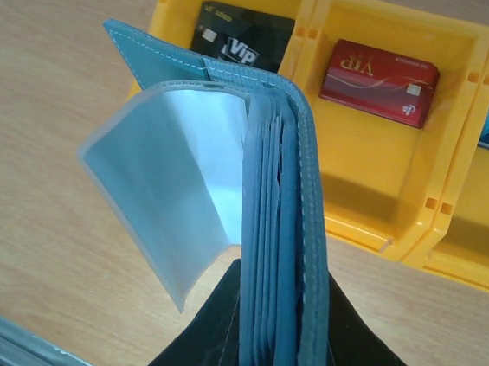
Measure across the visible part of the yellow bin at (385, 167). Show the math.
True span ≈ 17.9 cm
Edge pixels: (338, 237), (408, 9)
Apparent span = √((408 − 338)² + (237 − 9)²) = 239 px
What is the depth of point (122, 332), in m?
0.351
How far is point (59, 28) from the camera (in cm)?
36.8
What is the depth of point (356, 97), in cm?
29.5
